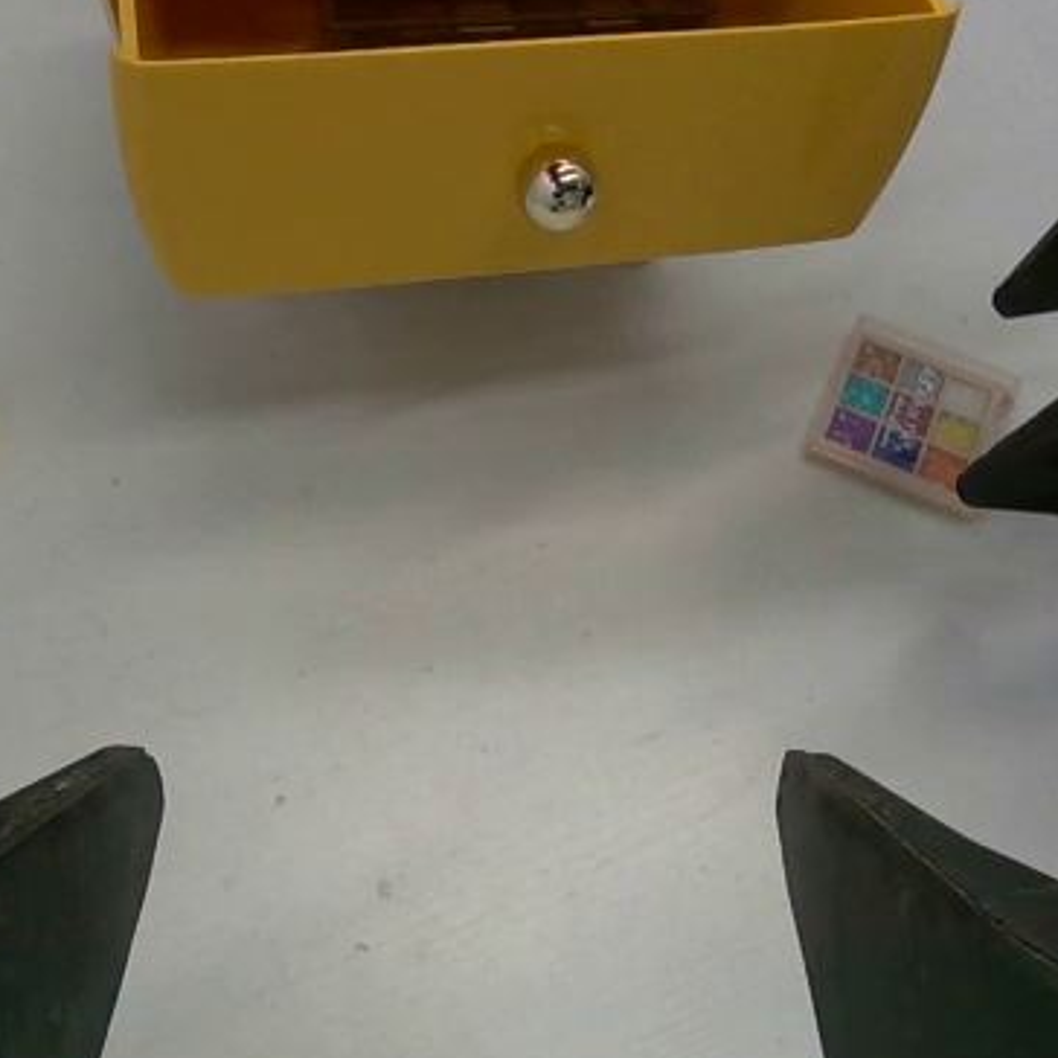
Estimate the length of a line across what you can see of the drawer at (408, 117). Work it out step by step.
Real size ≈ 21.4 cm
Opposite edges: (117, 117), (919, 117)
Size in the image = 919 − 117 = 802 px
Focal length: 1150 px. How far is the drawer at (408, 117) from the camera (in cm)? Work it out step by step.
Distance = focal length × real size ÷ size in the image = 1150 × 21.4 ÷ 802 = 30.7 cm
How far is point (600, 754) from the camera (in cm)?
38.9
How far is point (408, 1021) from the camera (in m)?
0.347
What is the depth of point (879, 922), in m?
0.110
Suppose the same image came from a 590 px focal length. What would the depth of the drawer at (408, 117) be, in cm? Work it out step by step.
Distance = focal length × real size ÷ size in the image = 590 × 21.4 ÷ 802 = 15.7 cm
